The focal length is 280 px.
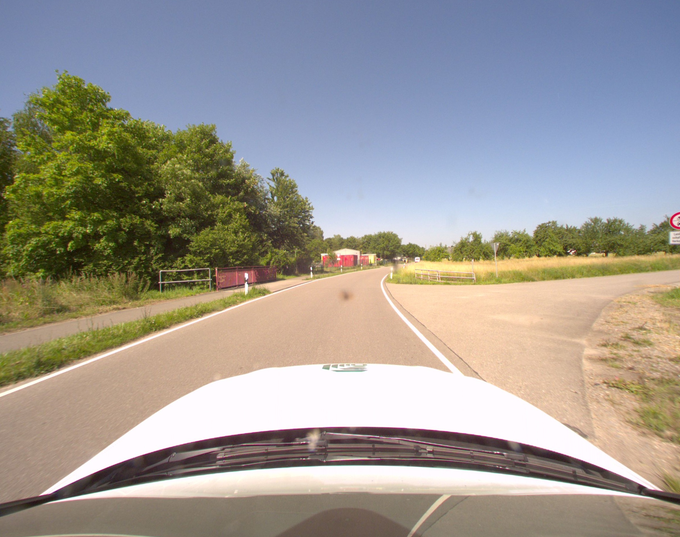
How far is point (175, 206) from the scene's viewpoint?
16.8 m

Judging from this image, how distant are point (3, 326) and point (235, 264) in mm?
11638

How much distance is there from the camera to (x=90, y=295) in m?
9.71

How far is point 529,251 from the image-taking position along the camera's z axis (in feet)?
205

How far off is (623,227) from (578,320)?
70.5 metres

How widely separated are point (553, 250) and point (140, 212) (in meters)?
69.4

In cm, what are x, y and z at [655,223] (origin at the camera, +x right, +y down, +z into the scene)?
(6667, -952, 5775)

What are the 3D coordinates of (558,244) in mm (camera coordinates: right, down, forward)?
(45930, -5134, 57659)

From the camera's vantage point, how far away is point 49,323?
7.15m

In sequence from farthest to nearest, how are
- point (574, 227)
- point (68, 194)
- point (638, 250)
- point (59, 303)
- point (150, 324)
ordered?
point (574, 227) > point (638, 250) > point (68, 194) > point (59, 303) > point (150, 324)

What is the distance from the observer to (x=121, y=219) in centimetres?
1532

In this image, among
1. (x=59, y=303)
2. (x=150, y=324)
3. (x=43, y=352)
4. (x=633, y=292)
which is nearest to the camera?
(x=43, y=352)

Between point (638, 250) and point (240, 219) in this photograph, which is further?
point (638, 250)

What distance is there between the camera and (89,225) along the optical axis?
1417cm

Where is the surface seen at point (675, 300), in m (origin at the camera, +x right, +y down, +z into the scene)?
(10.49, 0.98, 8.63)

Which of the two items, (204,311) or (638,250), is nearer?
(204,311)

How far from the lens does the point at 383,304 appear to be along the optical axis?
384 inches

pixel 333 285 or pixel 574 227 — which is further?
pixel 574 227

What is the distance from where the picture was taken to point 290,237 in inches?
1351

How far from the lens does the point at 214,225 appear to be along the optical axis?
762 inches

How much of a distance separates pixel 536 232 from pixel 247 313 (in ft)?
245

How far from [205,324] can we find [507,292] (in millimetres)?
12455

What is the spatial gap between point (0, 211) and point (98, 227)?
29.1 ft
